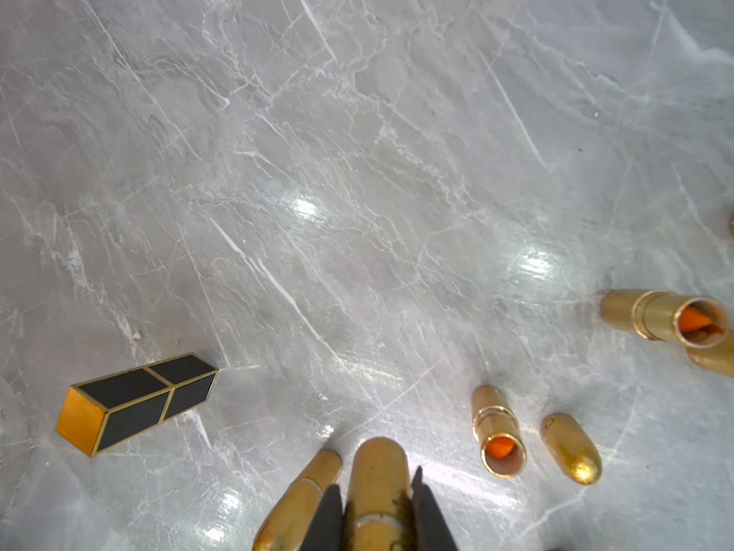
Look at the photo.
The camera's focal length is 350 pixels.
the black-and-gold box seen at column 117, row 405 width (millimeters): 30
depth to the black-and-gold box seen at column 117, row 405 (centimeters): 15.8
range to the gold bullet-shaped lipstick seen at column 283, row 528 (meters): 0.149
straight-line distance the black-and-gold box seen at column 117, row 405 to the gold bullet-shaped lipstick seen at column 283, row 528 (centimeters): 9.1
